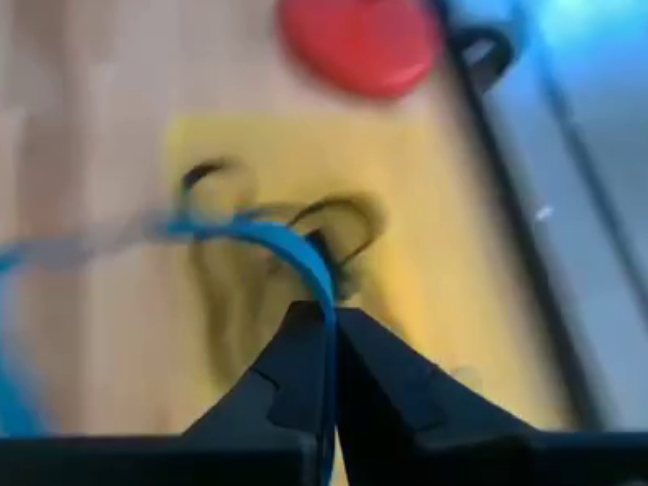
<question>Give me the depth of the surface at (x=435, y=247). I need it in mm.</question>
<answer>401 mm from the camera.</answer>
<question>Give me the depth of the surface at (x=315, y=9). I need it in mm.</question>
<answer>431 mm from the camera.</answer>
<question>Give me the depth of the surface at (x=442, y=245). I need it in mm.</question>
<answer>403 mm from the camera.</answer>
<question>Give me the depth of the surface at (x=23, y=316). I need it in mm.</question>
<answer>275 mm from the camera.</answer>
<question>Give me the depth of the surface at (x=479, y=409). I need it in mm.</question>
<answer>66 mm from the camera.</answer>
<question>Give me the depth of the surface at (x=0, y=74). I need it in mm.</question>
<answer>328 mm from the camera.</answer>
